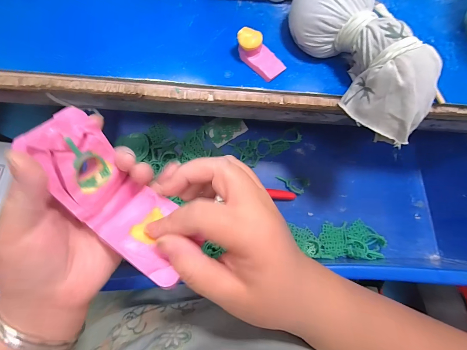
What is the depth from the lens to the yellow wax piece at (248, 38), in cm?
20.8
